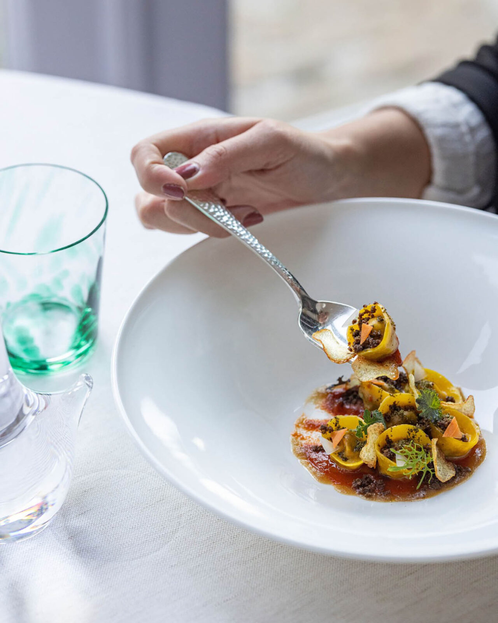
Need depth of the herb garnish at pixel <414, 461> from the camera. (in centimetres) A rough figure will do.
I'd say 60 cm.
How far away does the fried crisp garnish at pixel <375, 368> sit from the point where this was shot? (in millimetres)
Its depth is about 644 mm.
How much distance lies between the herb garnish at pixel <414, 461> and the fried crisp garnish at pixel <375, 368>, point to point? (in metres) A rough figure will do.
My estimate is 0.07 m.
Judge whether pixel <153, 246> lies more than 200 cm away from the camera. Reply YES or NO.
NO
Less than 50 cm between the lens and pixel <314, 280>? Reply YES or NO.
NO
